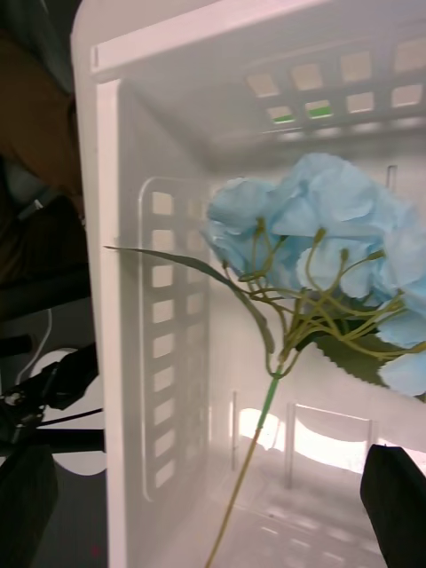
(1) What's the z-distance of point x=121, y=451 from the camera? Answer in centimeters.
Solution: Roughly 22.4 centimeters
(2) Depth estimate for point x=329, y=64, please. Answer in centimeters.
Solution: Roughly 17.1 centimeters
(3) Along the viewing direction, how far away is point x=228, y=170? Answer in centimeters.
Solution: Roughly 27.4 centimeters
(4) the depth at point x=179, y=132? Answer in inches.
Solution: Roughly 9.5 inches
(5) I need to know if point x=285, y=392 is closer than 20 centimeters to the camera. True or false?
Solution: False
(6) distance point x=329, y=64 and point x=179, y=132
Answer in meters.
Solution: Roughly 0.106 meters
